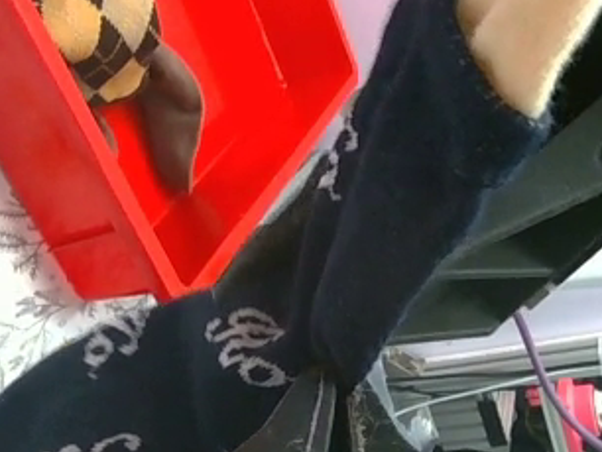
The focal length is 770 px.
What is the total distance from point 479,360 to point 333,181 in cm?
77.5

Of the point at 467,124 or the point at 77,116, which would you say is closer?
the point at 467,124

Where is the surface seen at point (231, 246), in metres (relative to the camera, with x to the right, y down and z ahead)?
(-0.044, 0.014, 0.495)

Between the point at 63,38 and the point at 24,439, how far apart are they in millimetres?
307

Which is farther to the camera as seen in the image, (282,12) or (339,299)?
(282,12)

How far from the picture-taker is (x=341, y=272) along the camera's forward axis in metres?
0.13

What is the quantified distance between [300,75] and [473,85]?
696 mm

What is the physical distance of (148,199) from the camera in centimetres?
54.4

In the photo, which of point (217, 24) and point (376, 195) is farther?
point (217, 24)

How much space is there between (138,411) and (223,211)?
1.271 feet

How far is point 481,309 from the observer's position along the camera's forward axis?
0.631 feet

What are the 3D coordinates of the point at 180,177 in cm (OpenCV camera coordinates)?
(-8.5, -3.3, 55.6)

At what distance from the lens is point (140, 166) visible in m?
0.55

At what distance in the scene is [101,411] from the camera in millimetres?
152

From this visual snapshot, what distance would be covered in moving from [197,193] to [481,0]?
48.9 centimetres

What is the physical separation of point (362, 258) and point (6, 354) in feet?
1.10

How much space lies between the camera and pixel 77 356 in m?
0.16

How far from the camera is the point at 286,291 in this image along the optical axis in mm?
156

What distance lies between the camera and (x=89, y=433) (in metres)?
0.15

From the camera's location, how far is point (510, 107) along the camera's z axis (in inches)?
4.04

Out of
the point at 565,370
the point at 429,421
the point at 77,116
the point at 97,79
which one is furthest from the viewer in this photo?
the point at 429,421

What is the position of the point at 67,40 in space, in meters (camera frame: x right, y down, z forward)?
(-0.122, -0.097, 0.420)

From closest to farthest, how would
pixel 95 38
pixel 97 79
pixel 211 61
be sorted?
pixel 95 38
pixel 97 79
pixel 211 61
